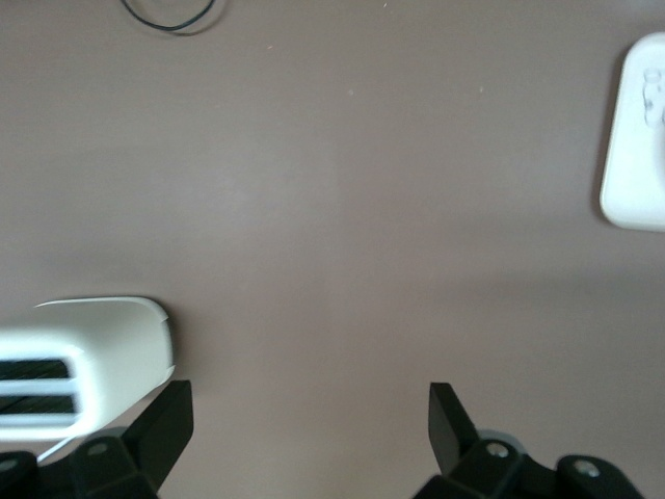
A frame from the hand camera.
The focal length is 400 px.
Question: Report the depth value at pixel (451, 131).
Answer: 514 mm

Question: Let me know whether pixel (214, 115) is farther from the camera than 1100 mm. (Y/N)
Answer: N

Question: What's the camera depth reading for pixel (153, 194)?
Answer: 569 mm

Question: Can you tell how far pixel (377, 85) is from the camera?
Answer: 518 mm

